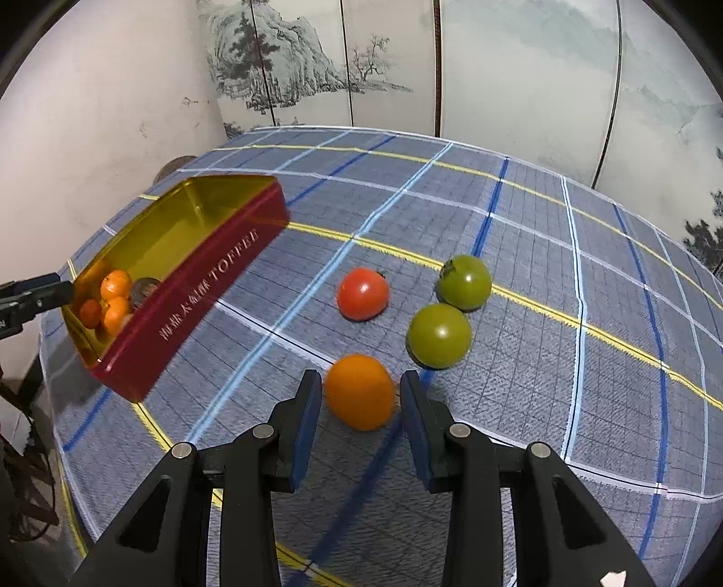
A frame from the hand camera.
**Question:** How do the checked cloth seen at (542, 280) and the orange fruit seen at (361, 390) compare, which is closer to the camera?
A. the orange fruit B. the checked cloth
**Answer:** A

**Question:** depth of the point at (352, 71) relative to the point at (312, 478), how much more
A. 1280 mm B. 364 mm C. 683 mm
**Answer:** C

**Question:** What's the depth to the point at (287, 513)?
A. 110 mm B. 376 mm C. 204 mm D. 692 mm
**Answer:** A

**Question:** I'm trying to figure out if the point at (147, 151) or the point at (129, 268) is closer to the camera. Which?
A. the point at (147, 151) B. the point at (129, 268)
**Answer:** B

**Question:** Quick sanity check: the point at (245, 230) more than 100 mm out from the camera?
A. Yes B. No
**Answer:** A

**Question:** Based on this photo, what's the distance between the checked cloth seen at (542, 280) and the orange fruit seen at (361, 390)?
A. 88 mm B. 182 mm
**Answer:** B

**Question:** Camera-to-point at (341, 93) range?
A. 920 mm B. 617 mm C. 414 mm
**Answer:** A

